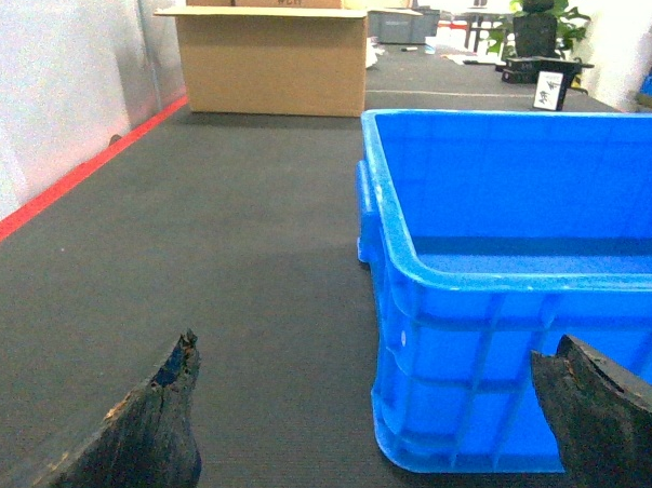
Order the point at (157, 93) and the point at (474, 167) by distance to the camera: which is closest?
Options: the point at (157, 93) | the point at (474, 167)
the point at (474, 167)

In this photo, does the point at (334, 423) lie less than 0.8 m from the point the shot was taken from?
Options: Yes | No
Yes

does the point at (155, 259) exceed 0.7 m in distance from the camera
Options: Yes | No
No

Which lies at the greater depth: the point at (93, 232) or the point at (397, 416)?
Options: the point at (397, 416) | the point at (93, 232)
the point at (93, 232)

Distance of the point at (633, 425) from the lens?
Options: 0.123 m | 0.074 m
0.074 m

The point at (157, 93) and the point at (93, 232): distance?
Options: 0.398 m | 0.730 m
0.730 m

